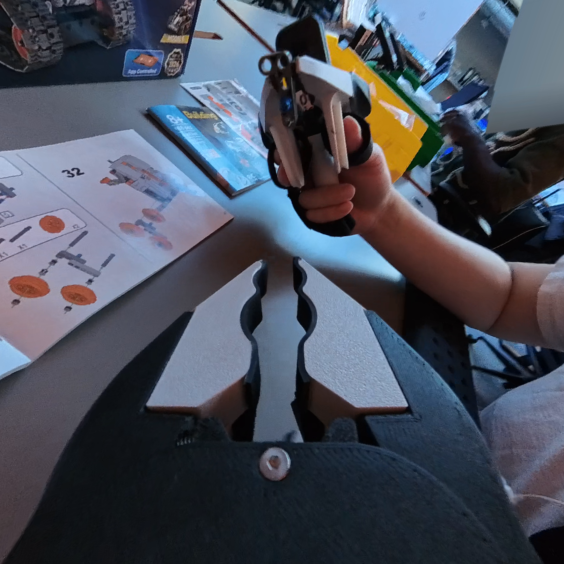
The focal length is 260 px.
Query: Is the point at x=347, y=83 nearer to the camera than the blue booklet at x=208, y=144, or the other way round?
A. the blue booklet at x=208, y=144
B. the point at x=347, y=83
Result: B
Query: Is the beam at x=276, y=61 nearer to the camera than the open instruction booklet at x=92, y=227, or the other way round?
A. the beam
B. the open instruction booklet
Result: A
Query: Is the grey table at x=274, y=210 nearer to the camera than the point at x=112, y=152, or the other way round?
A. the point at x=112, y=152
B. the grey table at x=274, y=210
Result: A
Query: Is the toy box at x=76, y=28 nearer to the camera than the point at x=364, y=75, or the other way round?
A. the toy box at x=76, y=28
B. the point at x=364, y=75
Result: A
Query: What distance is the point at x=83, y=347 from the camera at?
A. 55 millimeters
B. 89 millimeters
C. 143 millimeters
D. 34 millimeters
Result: C
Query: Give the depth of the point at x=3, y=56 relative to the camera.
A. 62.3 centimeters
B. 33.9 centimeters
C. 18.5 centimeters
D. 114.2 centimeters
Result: C
